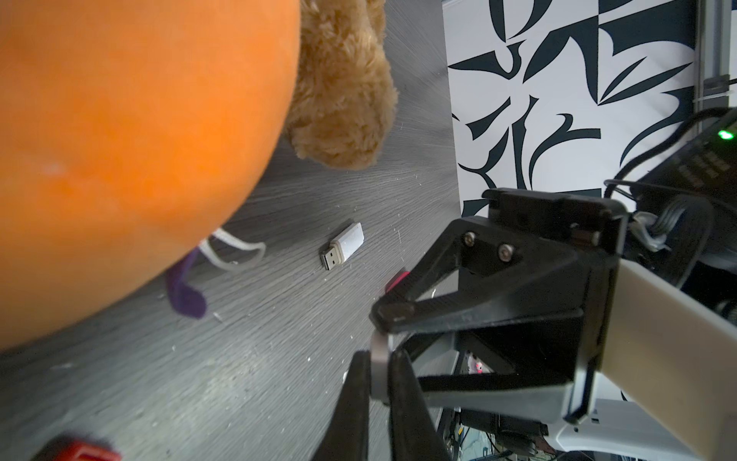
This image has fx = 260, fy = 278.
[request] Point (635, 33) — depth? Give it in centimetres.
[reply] 50.9
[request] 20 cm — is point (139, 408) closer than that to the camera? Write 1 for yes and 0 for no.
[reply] 1
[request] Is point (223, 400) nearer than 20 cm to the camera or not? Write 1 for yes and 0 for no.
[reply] 1
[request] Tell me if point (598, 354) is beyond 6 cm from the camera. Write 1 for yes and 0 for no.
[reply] 1
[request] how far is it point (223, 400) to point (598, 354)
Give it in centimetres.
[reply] 17.5
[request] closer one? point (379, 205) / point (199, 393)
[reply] point (199, 393)
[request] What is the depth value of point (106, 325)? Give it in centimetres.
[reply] 9.0
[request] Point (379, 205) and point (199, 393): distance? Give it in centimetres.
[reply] 20.1
